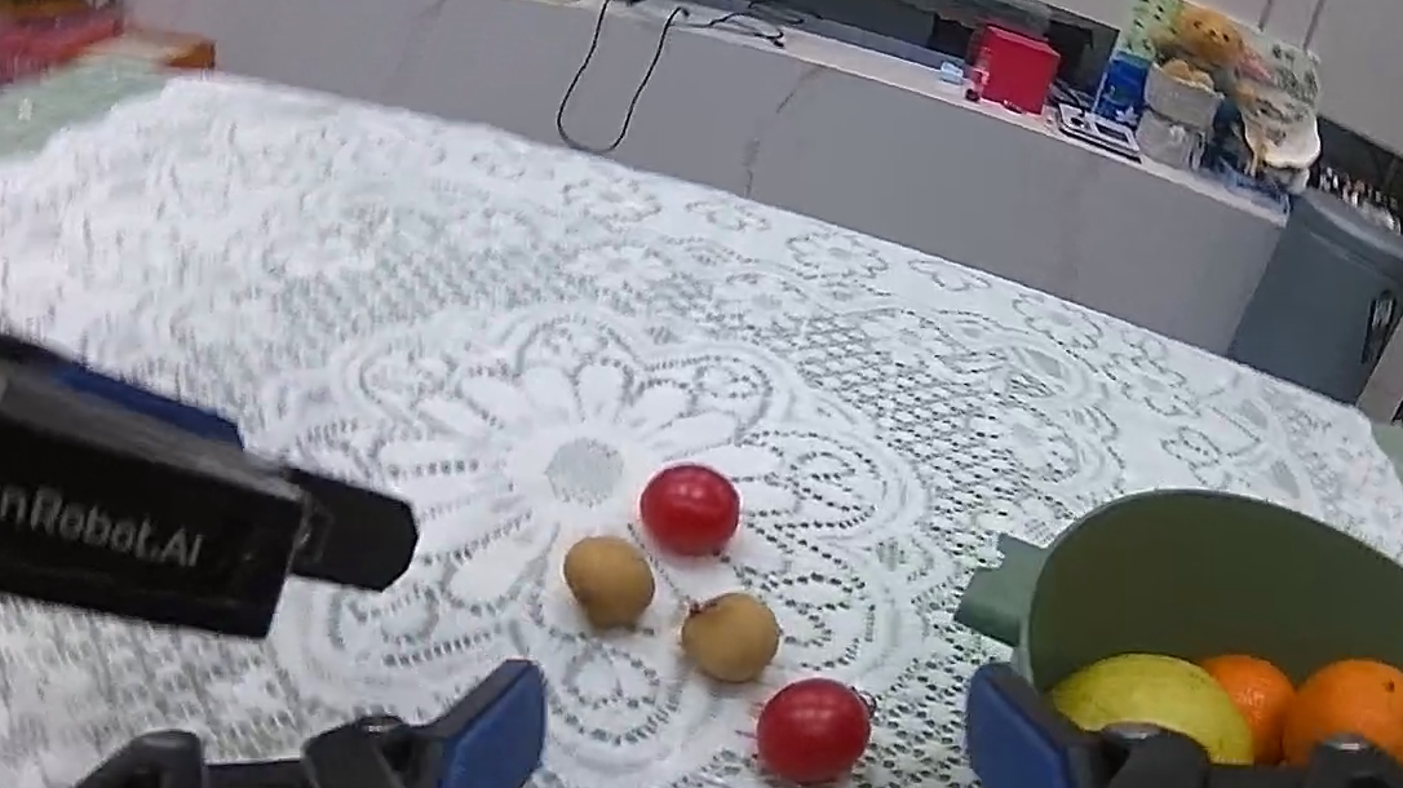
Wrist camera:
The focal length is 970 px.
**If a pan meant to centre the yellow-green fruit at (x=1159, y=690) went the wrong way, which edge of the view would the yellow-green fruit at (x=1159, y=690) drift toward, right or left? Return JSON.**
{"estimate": "right"}

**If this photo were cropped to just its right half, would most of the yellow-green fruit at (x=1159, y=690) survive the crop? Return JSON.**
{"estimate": "yes"}

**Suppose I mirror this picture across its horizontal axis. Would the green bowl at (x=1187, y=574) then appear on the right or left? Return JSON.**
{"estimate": "right"}

